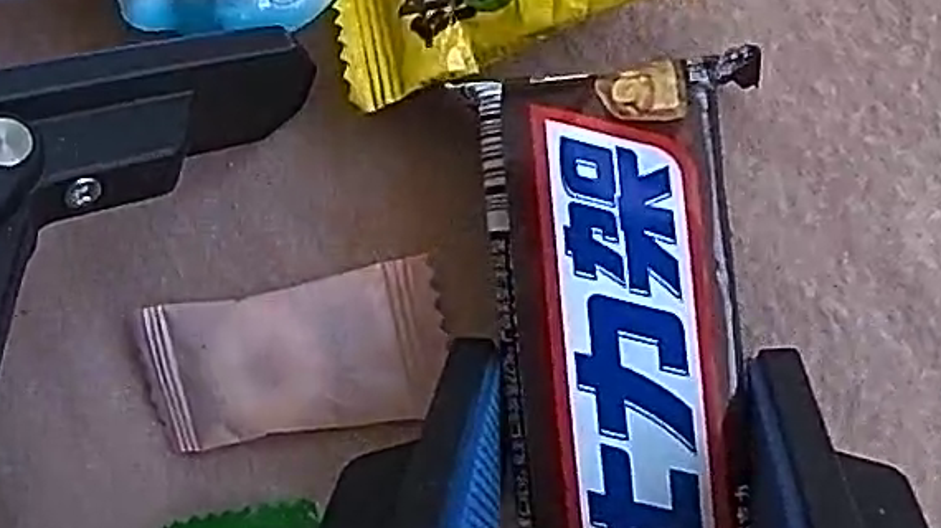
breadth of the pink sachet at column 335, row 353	0.8 inches.
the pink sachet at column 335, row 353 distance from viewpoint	5.4 inches.
